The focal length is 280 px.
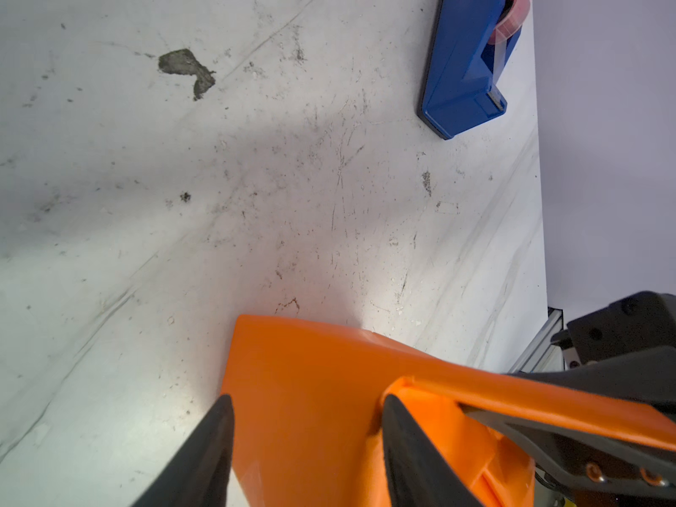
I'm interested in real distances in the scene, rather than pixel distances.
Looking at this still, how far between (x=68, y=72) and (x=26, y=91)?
0.02 m

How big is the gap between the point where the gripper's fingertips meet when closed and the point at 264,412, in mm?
59

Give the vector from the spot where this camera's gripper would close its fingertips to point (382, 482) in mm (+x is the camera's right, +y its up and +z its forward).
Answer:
(24, -19, 0)

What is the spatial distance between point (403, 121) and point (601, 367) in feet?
0.82

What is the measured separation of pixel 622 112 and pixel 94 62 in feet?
2.27

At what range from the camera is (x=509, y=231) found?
0.48m

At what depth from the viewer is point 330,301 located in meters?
0.25

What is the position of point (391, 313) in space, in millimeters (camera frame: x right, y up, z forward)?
(53, -58, 305)

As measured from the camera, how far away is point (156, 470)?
16.8 centimetres

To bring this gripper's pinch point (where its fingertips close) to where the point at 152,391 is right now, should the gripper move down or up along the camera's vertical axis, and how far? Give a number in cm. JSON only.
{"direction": "down", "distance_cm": 2.9}

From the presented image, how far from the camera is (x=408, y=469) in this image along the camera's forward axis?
2.87 inches

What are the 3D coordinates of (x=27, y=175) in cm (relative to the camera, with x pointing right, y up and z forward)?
(-15.2, 3.6, 12.4)

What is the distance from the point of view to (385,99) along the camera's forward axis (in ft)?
0.93

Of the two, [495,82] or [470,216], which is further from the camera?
[470,216]

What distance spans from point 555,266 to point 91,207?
758 mm

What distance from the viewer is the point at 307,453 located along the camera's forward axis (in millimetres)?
112

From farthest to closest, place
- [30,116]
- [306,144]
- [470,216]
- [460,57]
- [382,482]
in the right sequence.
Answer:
[470,216], [460,57], [306,144], [30,116], [382,482]

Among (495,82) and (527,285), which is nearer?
(495,82)

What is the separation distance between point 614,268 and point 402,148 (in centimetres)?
53.2

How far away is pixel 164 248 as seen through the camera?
0.17 meters

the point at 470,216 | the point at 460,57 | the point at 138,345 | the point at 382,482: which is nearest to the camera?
the point at 382,482

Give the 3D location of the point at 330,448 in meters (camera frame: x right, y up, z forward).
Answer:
(-0.003, -0.066, 0.105)

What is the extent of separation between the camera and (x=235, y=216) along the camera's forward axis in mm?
192

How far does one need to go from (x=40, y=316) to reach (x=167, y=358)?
0.07m

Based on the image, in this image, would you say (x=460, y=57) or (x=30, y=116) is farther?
(x=460, y=57)

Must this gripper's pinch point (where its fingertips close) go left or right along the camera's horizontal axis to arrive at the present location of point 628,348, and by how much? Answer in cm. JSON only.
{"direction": "right", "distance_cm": 14.5}

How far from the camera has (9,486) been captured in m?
0.13
